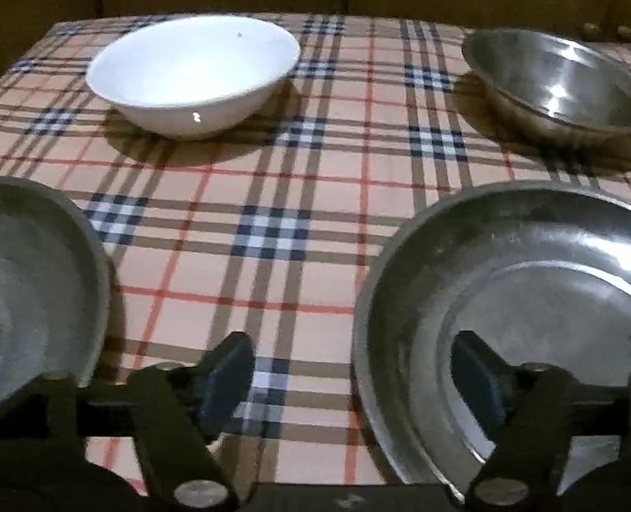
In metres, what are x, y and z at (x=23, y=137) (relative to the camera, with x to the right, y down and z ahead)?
(-0.230, -0.088, 0.342)

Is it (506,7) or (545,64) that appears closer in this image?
(545,64)

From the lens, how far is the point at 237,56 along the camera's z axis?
1.215 ft

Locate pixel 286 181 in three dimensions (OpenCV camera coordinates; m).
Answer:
(-0.018, -0.045, 0.310)

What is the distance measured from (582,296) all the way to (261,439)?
0.18 m

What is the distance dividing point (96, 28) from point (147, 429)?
0.55 m

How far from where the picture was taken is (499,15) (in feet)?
1.99

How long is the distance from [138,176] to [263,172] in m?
0.08

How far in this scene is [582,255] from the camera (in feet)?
0.84

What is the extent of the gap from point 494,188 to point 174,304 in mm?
178

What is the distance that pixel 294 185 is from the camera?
308 mm

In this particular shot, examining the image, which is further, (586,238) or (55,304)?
(586,238)

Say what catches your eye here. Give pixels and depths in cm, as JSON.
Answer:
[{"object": "big steel plate", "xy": [561, 307], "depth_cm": 23.9}, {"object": "checked desk", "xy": [288, 184], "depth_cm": 30.8}]

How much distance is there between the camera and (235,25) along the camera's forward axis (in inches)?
14.64

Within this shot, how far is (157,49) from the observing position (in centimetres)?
35.9

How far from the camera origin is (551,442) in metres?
0.07

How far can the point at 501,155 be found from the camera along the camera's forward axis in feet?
1.10

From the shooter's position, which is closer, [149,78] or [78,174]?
[78,174]
